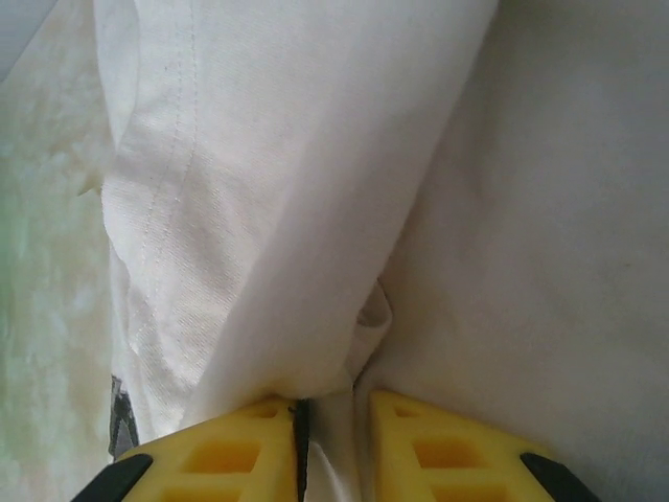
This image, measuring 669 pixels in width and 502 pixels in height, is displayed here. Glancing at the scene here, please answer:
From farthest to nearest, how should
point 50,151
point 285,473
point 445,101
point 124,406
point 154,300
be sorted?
1. point 50,151
2. point 124,406
3. point 154,300
4. point 445,101
5. point 285,473

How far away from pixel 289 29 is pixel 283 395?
0.091 meters

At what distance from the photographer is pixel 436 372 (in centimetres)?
8.8

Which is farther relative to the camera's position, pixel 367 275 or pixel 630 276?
pixel 367 275

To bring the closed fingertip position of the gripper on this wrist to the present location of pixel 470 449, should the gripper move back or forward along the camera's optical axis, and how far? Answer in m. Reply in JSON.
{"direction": "back", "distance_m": 0.025}

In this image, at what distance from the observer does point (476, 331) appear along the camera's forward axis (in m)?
0.085

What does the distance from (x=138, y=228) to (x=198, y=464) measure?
3.70 inches

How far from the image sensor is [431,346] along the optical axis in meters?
0.090

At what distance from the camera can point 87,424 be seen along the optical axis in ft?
0.626

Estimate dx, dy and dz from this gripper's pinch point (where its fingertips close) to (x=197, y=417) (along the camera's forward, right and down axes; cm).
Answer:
(0.4, -3.3, 0.3)

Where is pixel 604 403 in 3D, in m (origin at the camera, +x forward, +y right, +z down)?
(0.071, 0.047, 0.026)

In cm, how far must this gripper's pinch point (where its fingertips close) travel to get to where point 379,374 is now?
1.3

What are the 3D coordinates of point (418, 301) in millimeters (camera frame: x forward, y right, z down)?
(94, 19, 11)

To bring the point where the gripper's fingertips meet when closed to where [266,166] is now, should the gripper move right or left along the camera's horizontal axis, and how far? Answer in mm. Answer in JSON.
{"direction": "left", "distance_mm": 20}

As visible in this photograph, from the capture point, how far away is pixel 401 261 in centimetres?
9.7

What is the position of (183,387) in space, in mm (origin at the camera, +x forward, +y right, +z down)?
(124, -46, 40)

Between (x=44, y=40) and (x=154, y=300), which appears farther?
(x=44, y=40)

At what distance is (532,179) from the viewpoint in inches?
3.18

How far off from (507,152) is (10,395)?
1.034 feet

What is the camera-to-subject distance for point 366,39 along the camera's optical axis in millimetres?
93

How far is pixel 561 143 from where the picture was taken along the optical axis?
0.076m

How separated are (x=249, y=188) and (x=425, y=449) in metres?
0.081

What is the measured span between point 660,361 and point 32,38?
1.065 ft

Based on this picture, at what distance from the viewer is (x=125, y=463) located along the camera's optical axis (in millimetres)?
62

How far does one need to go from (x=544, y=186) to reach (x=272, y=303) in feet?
0.205

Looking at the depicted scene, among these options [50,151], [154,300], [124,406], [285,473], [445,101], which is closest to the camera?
[285,473]

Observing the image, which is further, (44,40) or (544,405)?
(44,40)
